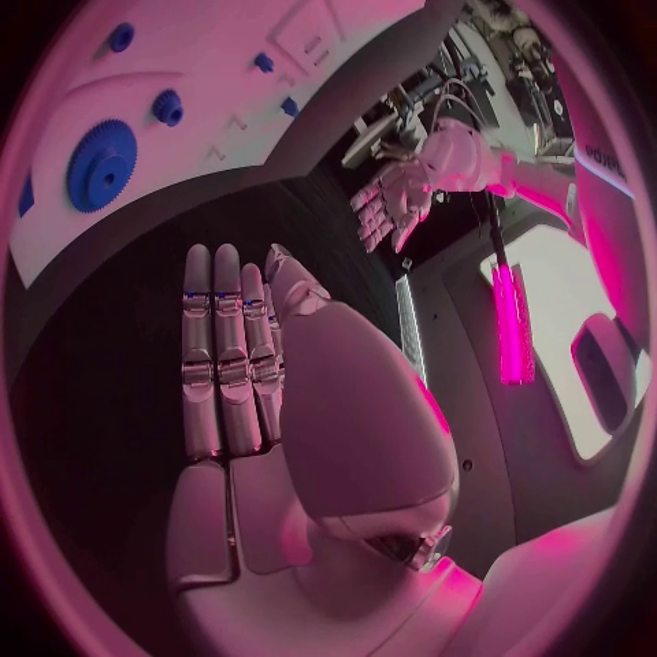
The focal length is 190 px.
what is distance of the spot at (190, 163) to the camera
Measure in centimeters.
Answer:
The spot at (190, 163) has a depth from the camera of 14.9 centimeters.
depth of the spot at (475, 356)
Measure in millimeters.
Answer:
The estimated depth of the spot at (475, 356) from the camera is 1333 millimeters.
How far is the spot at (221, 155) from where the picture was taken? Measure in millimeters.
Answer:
The estimated depth of the spot at (221, 155) from the camera is 185 millimeters.
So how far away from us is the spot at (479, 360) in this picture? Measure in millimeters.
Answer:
The spot at (479, 360) has a depth from the camera of 1287 millimeters.
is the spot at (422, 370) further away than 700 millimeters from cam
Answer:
yes
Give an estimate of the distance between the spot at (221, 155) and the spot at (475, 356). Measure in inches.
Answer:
The spot at (221, 155) and the spot at (475, 356) sit about 76.4 inches from each other.
